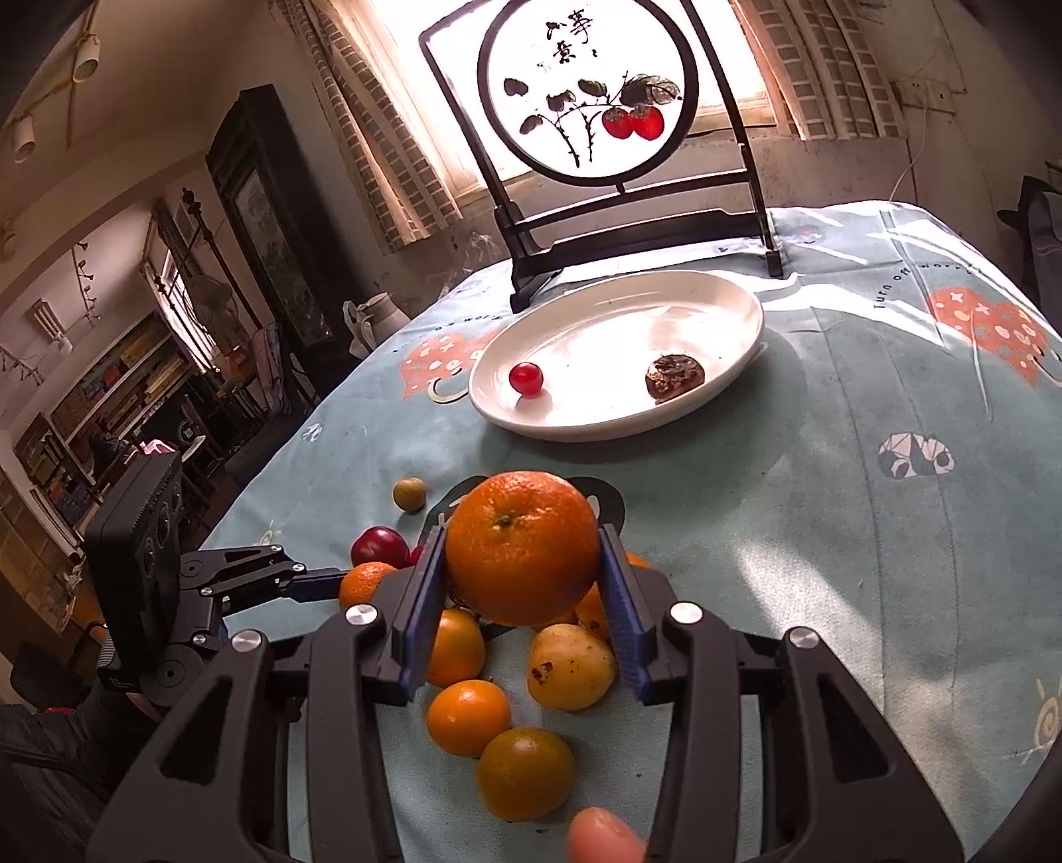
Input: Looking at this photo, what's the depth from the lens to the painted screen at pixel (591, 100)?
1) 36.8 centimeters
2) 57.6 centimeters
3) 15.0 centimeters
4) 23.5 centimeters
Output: 1
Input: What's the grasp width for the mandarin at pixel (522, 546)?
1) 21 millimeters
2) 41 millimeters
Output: 2
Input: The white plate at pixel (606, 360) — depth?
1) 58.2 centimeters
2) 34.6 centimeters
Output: 2
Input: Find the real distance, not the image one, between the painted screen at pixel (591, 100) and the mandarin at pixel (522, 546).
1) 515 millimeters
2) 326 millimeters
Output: 1
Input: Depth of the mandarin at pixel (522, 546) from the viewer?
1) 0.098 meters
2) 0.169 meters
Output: 1
